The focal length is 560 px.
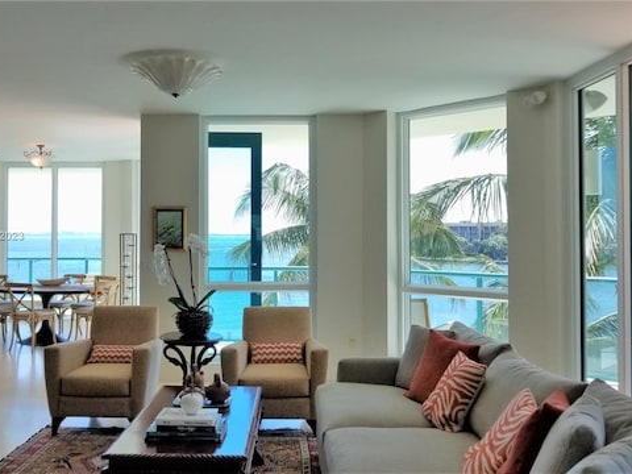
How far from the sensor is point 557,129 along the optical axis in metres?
4.59

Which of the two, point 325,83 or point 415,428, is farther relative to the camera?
point 325,83

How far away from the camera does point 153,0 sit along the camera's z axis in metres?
2.84

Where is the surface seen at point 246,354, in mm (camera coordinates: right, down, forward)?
(-543, 923, 4391)

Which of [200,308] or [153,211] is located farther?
[153,211]

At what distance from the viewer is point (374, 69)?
13.6ft

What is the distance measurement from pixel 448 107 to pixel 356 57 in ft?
6.03

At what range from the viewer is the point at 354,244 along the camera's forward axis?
576cm

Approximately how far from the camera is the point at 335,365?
223 inches

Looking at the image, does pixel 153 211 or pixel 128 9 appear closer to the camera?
pixel 128 9

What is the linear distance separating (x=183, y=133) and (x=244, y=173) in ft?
2.42

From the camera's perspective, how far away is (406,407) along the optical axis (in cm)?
312

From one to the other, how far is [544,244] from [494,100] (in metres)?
1.35

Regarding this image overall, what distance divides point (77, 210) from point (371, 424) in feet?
25.9

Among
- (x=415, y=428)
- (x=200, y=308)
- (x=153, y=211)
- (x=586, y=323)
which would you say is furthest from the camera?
(x=153, y=211)

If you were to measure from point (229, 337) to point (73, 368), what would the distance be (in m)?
1.99

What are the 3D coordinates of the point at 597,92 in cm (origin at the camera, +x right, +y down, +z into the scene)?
(206, -106, 431)

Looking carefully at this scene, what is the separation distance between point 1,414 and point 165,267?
2.05 meters

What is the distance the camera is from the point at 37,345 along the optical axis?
283 inches

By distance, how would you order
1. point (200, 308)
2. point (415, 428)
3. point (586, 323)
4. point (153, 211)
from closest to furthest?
point (415, 428) → point (200, 308) → point (586, 323) → point (153, 211)

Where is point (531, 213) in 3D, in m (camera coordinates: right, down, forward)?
(1.77, -0.19, 4.79)

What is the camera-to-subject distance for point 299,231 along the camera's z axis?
5858 mm

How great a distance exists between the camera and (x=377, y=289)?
18.6ft
